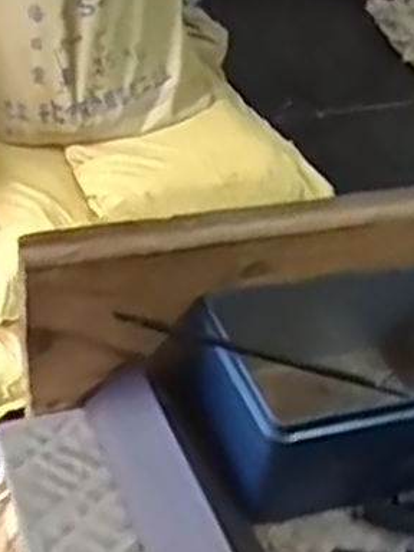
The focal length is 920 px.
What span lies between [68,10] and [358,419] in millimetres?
1329

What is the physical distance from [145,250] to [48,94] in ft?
4.321

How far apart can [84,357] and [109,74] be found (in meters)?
1.300

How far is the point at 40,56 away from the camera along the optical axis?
5.336 feet

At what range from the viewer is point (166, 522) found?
0.403 meters

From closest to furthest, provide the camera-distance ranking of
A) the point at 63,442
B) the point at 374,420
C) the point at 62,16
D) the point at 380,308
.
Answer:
the point at 374,420 → the point at 63,442 → the point at 380,308 → the point at 62,16

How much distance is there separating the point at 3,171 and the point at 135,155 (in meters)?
0.258

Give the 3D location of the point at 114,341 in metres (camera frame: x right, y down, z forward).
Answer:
(-0.046, 0.032, 0.454)

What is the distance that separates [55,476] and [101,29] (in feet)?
4.343

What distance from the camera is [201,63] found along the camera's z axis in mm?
2052

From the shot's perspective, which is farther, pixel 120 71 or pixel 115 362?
pixel 120 71

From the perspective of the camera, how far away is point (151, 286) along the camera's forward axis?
43.7cm

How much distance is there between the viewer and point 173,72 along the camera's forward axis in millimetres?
1734

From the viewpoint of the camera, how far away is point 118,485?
42.9 centimetres

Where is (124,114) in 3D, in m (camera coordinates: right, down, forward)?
(-0.158, -0.309, 1.732)

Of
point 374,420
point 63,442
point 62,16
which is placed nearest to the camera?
point 374,420

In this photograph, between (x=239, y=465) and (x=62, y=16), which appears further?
(x=62, y=16)

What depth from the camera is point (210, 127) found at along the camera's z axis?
5.774 ft

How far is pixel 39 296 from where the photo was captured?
16.25 inches

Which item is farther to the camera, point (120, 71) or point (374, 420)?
point (120, 71)

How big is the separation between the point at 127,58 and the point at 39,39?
172mm

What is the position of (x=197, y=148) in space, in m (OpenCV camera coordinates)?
(-0.018, -0.245, 1.754)

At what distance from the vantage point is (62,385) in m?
0.465
